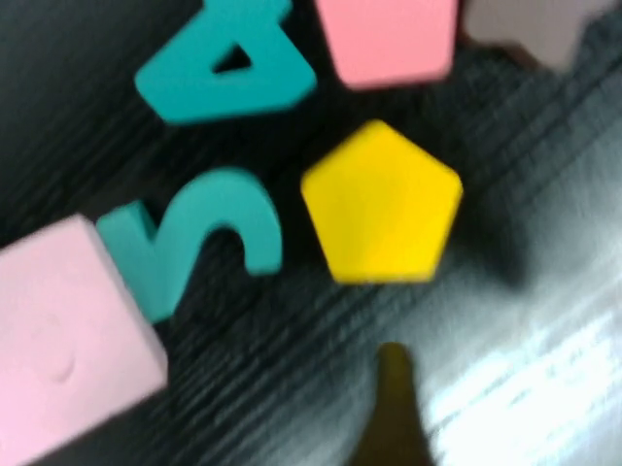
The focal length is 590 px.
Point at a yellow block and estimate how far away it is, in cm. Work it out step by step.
Location: (381, 199)
Edges: (312, 168), (440, 257)
Size in the image = sqrt((440 - 312)^2 + (257 - 168)^2) = 156 px
Physical size: about 3.5 cm
Depth = focal length * physical size / size in the image = 590 * 3.5 / 156 = 13.2 cm
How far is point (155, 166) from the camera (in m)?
0.13
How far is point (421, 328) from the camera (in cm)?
13.5
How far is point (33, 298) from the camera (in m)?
0.11
